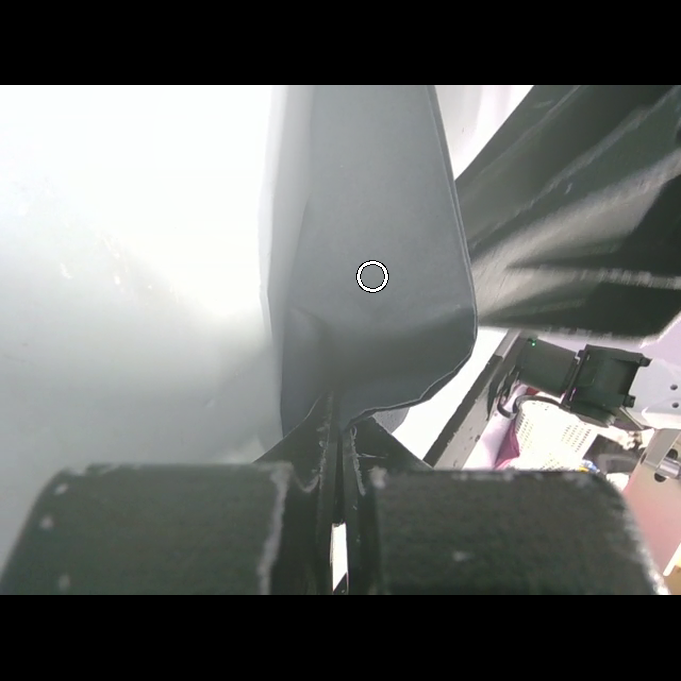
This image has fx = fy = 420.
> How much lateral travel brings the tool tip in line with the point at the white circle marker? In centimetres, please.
right 1.0 cm
